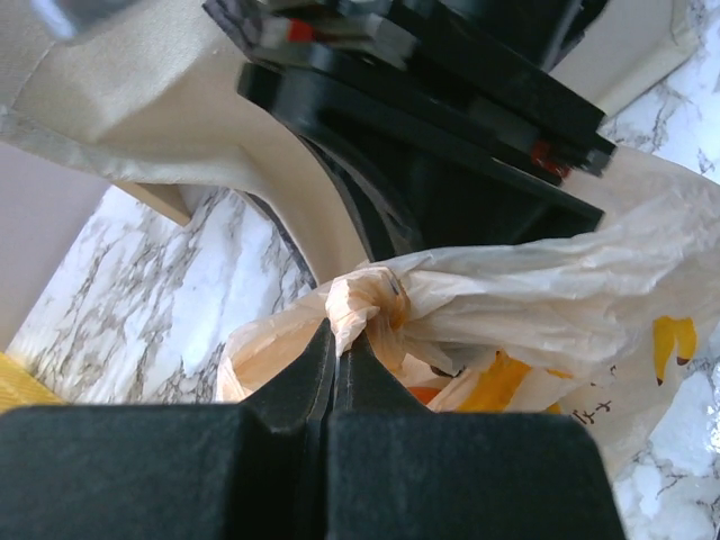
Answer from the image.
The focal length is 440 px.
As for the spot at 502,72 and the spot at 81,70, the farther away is the spot at 81,70.
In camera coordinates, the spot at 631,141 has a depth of 33.4 cm.
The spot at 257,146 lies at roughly 24.5 cm from the camera.
